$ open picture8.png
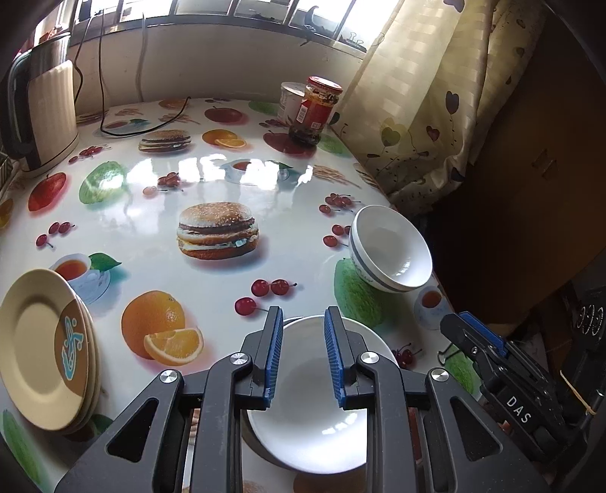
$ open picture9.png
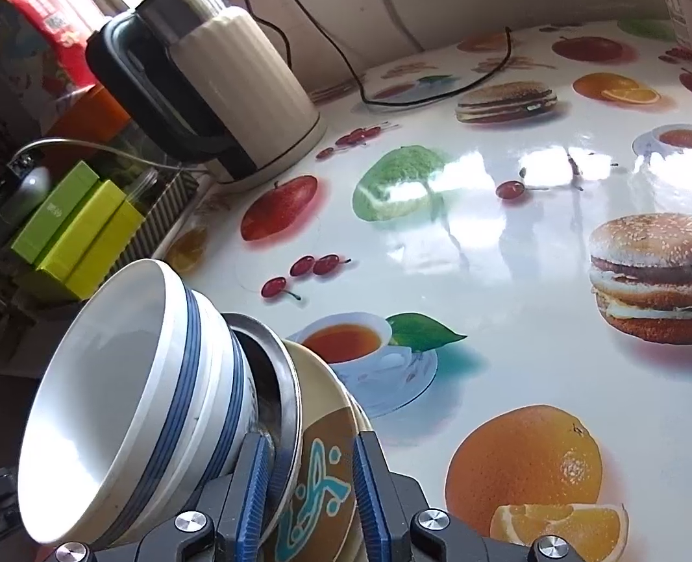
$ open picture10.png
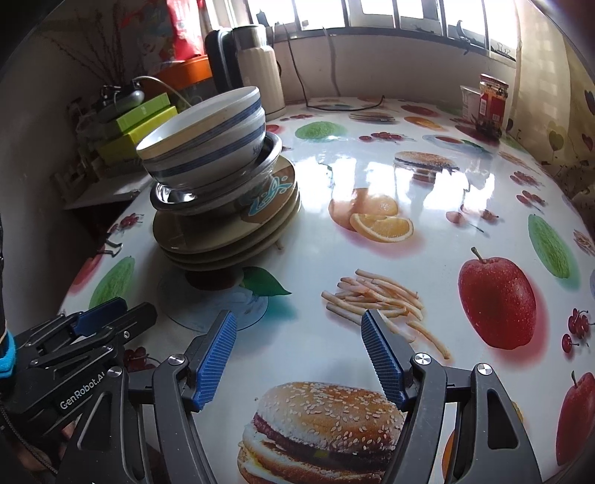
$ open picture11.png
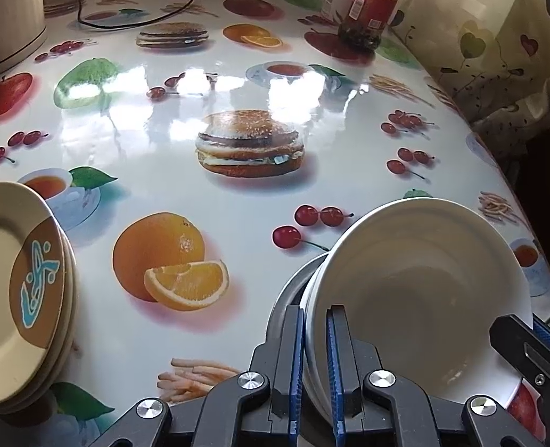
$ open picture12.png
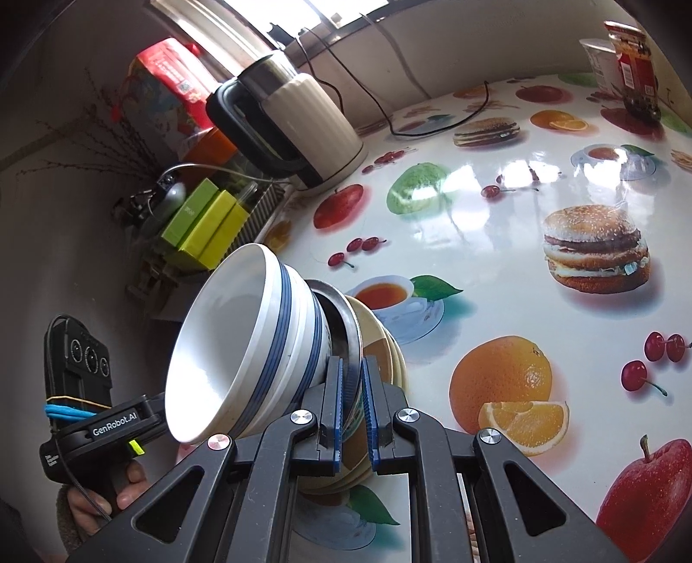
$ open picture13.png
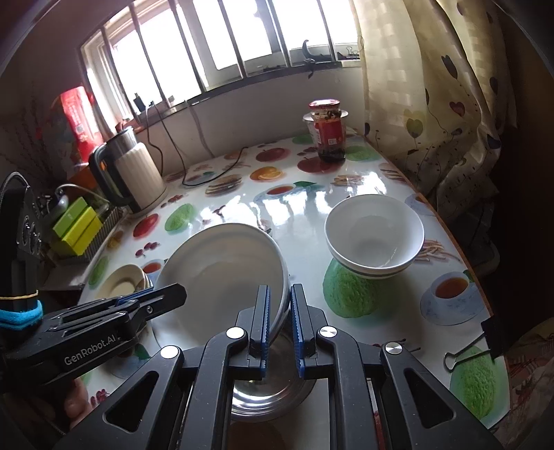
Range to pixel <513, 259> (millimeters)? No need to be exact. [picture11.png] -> It's 124 millimetres away.
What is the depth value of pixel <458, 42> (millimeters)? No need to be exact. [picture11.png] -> Roughly 462 millimetres from the viewpoint.
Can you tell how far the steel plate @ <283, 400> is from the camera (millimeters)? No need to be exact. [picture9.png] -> Around 130 millimetres.
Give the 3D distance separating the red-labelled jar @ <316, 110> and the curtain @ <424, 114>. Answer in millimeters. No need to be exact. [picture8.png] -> They're about 384 millimetres apart.
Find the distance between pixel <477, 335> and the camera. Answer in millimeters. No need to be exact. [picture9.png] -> Estimated at 183 millimetres.
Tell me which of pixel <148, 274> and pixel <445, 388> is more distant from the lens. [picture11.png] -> Pixel <148, 274> is deeper.
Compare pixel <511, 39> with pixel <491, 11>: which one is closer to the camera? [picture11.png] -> Pixel <491, 11> is nearer the lens.
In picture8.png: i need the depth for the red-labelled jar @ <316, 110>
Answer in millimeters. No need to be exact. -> The red-labelled jar @ <316, 110> sits about 358 millimetres away.
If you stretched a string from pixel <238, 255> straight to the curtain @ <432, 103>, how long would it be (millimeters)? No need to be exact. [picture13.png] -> The distance is about 594 millimetres.
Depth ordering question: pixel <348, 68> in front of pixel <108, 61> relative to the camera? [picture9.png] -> no
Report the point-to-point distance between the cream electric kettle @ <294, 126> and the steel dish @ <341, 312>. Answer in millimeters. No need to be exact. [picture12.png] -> Around 309 millimetres, point to point.
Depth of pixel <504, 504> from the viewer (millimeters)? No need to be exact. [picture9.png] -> It's 128 millimetres away.
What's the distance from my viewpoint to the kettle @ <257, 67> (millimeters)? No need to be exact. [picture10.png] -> The kettle @ <257, 67> sits about 344 millimetres away.
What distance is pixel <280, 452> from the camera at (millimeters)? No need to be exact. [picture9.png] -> It's roughly 119 millimetres from the lens.
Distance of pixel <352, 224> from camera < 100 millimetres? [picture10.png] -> no
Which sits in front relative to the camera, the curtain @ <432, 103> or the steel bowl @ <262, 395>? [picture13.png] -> Going with the steel bowl.
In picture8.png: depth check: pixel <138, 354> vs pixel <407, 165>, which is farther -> Pixel <407, 165>, it's more distant.
